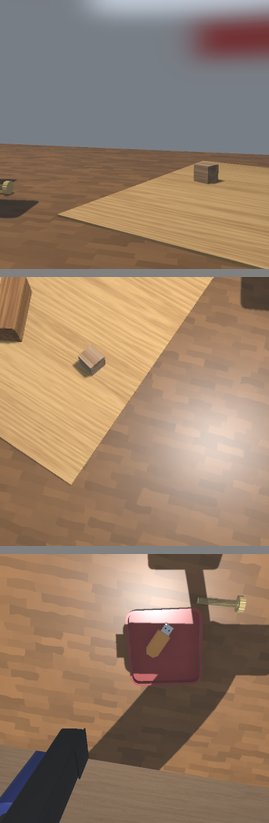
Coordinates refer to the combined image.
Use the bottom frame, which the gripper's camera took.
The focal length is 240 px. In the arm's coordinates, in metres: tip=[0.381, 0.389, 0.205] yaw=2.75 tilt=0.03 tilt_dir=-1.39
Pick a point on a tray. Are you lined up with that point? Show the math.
Tray: at (175, 653)
Going straight down, the gripper lands at: (173, 645)
Error right in the picture ~ 0.003 m
Error up in the picture ~ -0.011 m
Picture right, in the arm's axes = (cos(yaw), sin(yaw)) = (cos(2.75), sin(2.75)) = (-0.924, 0.382)
Picture up, in the arm's axes = (-sin(yaw), cos(yaw)) = (-0.382, -0.924)
Move = error right * picture right + error up * picture up = 0.003 * (-0.924, 0.382) + (-0.011) * (-0.382, -0.924) = (0.001, 0.011) m
Target = tip + move = (0.381, 0.389) + (0.001, 0.011) = (0.382, 0.400) m
Length of the move = sqrt(0.001**2 + 0.011**2) = 0.011 m
Lined up (within 0.02 m)? 0.011 < 0.02, so yes
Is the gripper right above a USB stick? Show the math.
USB stick: at (159, 641)
Going straight down, the gripper lands at: (173, 645)
Error right in the picture ~ -0.019 m
Error up in the picture ~ 0.007 m
Picture right, in the arm's axes = (cos(yaw), sin(yaw)) = (cos(2.75), sin(2.75)) = (-0.924, 0.382)
Picture up, in the arm's axes = (-sin(yaw), cos(yaw)) = (-0.382, -0.924)
Move = error right * picture right + error up * picture up = -0.019 * (-0.924, 0.382) + 0.007 * (-0.382, -0.924) = (0.015, -0.014) m
Target = tip + move = (0.381, 0.389) + (0.015, -0.014) = (0.396, 0.375) m
Length of the move = sqrt(0.015**2 + (-0.014)**2) = 0.021 m
Lined up (within 0.02 m)? 0.021 >= 0.02, so no
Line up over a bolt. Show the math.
Bolt: at (225, 603)
Going straight down, the gripper lands at: (173, 645)
Error right in the picture ~ 0.061 m
Error up in the picture ~ 0.056 m
Picture right, in the arm's axes = (cos(yaw), sin(yaw)) = (cos(2.75), sin(2.75)) = (-0.924, 0.382)
Picture up, in the arm's axes = (-sin(yaw), cos(yaw)) = (-0.382, -0.924)
Move = error right * picture right + error up * picture up = 0.061 * (-0.924, 0.382) + 0.056 * (-0.382, -0.924) = (-0.078, -0.028) m
Target = tip + move = (0.381, 0.389) + (-0.078, -0.028) = (0.303, 0.361) m
Length of the move = sqrt((-0.078)**2 + (-0.028)**2) = 0.083 m
Lined up before the move (within 0.02 m)? 0.083 >= 0.02, so no
